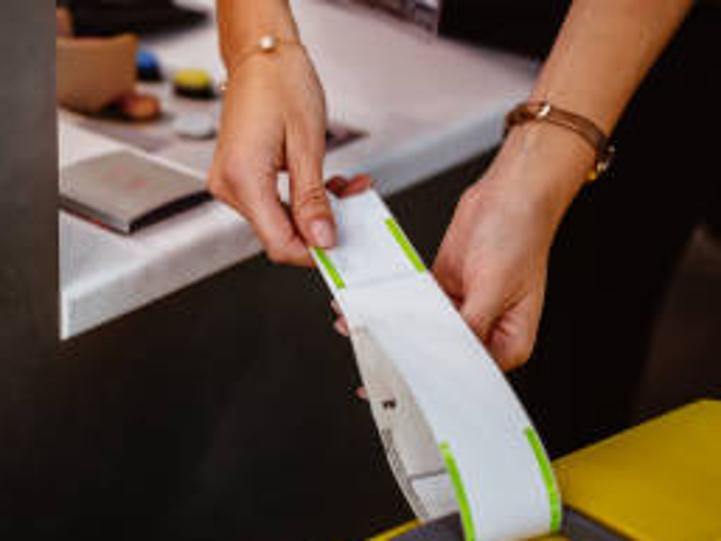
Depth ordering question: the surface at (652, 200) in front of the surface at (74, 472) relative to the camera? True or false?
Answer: false
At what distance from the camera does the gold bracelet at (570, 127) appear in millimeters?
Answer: As far as I can tell, the gold bracelet at (570, 127) is 1164 mm from the camera.
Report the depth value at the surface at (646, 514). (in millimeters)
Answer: The surface at (646, 514) has a depth from the camera of 1024 mm.
